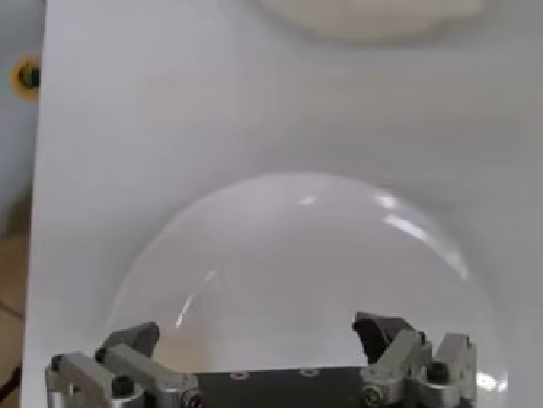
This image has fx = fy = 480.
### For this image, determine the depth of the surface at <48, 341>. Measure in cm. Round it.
About 37 cm.

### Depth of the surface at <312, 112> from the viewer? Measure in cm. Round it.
Approximately 43 cm.

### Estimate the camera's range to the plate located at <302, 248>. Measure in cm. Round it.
About 40 cm from the camera.

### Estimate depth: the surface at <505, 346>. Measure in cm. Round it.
Close to 41 cm.

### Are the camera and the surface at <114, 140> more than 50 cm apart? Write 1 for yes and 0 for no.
0

